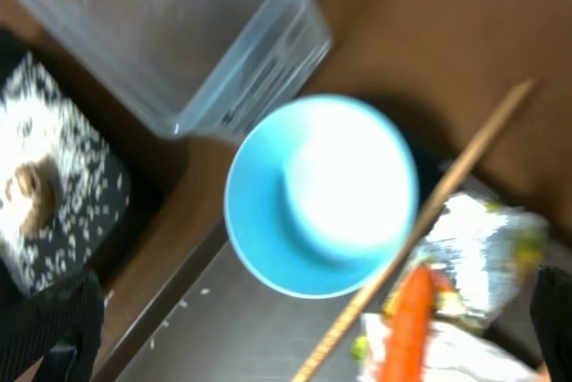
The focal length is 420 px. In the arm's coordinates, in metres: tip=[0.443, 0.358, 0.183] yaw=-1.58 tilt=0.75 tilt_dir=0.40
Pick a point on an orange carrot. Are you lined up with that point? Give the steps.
Orange carrot: at (410, 318)
Where the gripper would land if lowered vertically: (417, 275)
Gap right in the picture ≈ -0.005 m
Gap up in the picture ≈ -0.024 m
Picture right, in the arm's axes = (cos(yaw), sin(yaw)) = (cos(-1.58), sin(-1.58)) = (-0.009, -1.000)
Picture up, in the arm's axes = (-sin(yaw), cos(yaw)) = (1.000, -0.009)
Move = gap right * picture right + gap up * picture up = -0.005 * (-0.009, -1.000) + (-0.024) * (1.000, -0.009) = (-0.024, 0.005) m
Goal = tip + move = (0.443, 0.358) + (-0.024, 0.005) = (0.419, 0.363) m
Distance to move = sqrt((-0.024)^2 + 0.005^2) = 0.025 m
Lined up (within 0.02 m)? 0.025 >= 0.02, so no
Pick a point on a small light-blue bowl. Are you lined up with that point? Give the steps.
Small light-blue bowl: at (321, 179)
Where the gripper would land if lowered vertically: (417, 275)
Gap right in the picture ≈ -0.066 m
Gap up in the picture ≈ 0.063 m
Picture right, in the arm's axes = (cos(yaw), sin(yaw)) = (cos(-1.58), sin(-1.58)) = (-0.009, -1.000)
Picture up, in the arm's axes = (-sin(yaw), cos(yaw)) = (1.000, -0.009)
Move = gap right * picture right + gap up * picture up = -0.066 * (-0.009, -1.000) + 0.063 * (1.000, -0.009) = (0.064, 0.065) m
Goal = tip + move = (0.443, 0.358) + (0.064, 0.065) = (0.507, 0.423) m
Distance to move = sqrt(0.064^2 + 0.065^2) = 0.091 m
Lined up (within 0.02 m)? 0.091 >= 0.02, so no
